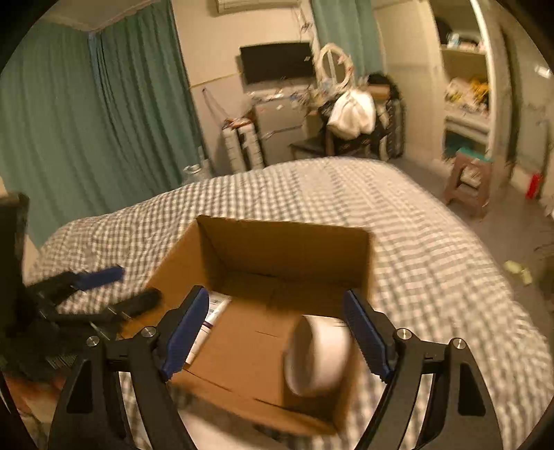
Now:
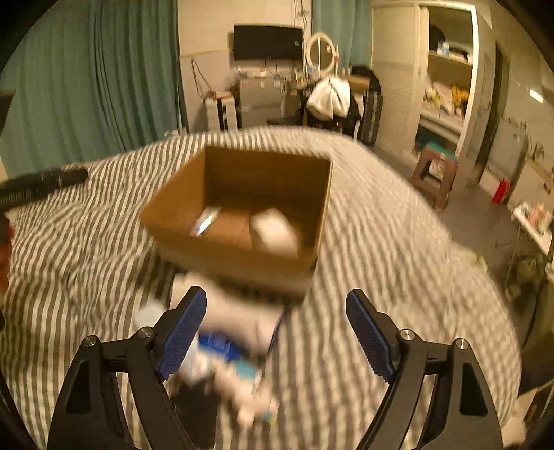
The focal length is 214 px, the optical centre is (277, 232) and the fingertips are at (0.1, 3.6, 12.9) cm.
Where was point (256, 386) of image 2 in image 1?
out of view
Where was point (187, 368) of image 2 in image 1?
out of view
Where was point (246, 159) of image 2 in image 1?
[254, 229]
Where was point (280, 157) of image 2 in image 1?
[300, 226]
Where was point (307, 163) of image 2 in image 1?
[337, 235]
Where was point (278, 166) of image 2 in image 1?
[300, 237]
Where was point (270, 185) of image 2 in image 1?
[292, 262]
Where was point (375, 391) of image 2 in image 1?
out of view
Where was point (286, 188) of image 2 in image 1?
[313, 265]
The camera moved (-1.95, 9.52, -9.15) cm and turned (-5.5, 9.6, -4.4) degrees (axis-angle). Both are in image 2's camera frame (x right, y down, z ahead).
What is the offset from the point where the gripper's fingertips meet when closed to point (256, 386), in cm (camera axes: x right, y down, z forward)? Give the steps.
In image 1: out of view, so can't triangulate
Depth by eye ~ 17.6 cm
Right of the camera ~ -2.1 cm
Down from the camera ~ 15.7 cm
Offset = (right, down, depth) - fingertips = (-2.1, 15.7, 17.6) - (0.1, 3.6, 12.9) = (-2.2, 12.1, 4.7) cm
Between the fingers? no
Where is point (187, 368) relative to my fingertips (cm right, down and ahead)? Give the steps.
In image 1: out of view, so can't triangulate
Depth by eye ~ 16.0 cm
Right of the camera ~ -8.6 cm
Down from the camera ~ 13.0 cm
Offset = (right, down, depth) - fingertips = (-8.6, 13.0, 16.0) - (0.1, 3.6, 12.9) = (-8.7, 9.4, 3.1) cm
Between the fingers? no
